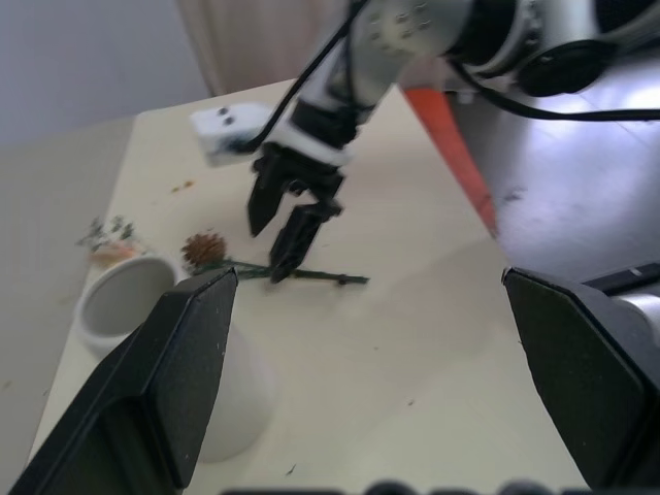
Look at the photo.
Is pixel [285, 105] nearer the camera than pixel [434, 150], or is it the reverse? pixel [285, 105]
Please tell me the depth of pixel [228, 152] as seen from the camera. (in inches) 12.5
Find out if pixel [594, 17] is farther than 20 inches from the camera nope
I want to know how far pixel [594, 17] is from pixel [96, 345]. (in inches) 13.2
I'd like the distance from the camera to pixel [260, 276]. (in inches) 14.5
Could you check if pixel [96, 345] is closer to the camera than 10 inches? yep
